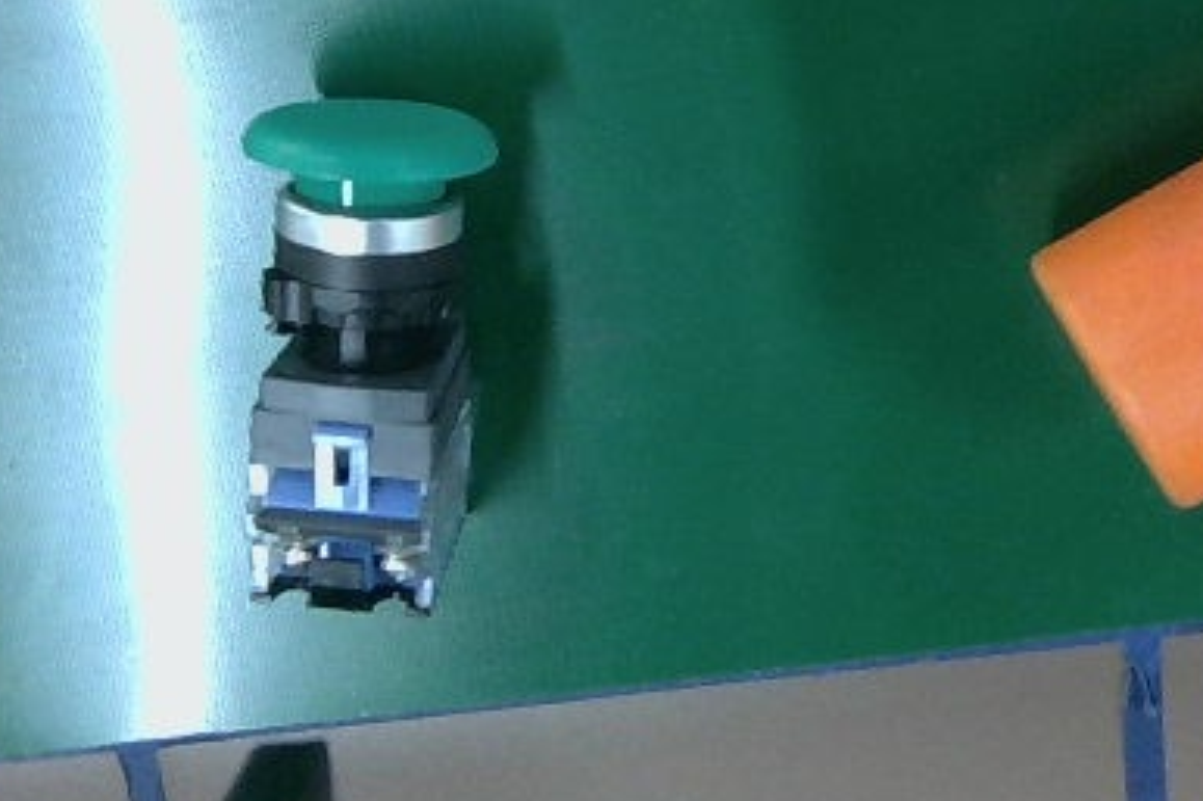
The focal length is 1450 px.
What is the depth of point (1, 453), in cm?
26.0
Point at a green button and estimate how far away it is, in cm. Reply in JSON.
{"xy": [356, 151], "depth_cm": 21.4}
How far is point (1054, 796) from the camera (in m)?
0.351
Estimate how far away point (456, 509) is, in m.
0.250
